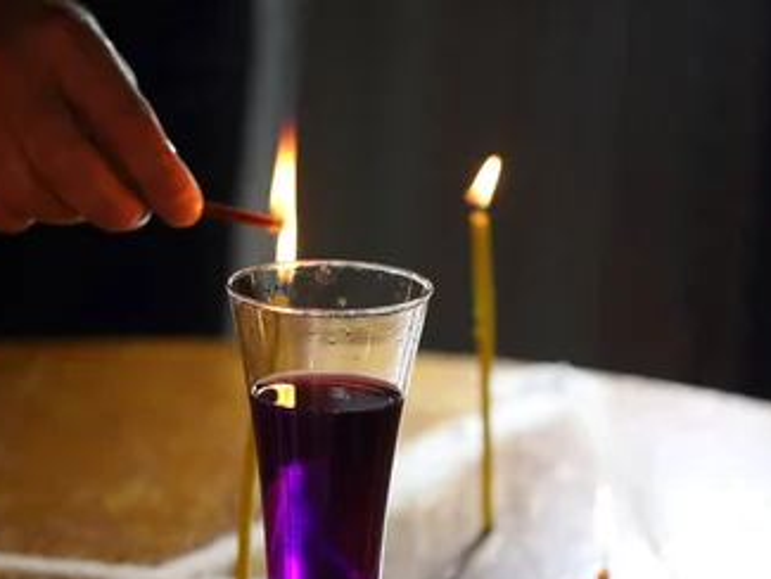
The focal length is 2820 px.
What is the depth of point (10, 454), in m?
1.274
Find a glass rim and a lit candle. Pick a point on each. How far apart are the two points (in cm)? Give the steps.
Glass rim: pixel (333, 309), depth ≈ 98.4 cm
Lit candle: pixel (247, 454), depth ≈ 104.6 cm
Gap across the image ≈ 5.8 cm
Depth gap = 104.6 - 98.4 = 6.2 cm
Distance = √(gap across the image² + depth gap²) = √(5.8² + 6.2²) = 8.5 cm
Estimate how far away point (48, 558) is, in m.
1.134
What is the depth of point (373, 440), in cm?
93.1
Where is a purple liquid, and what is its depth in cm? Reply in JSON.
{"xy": [323, 523], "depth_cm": 93.8}
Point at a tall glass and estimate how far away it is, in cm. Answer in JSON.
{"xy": [326, 480], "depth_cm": 93.2}
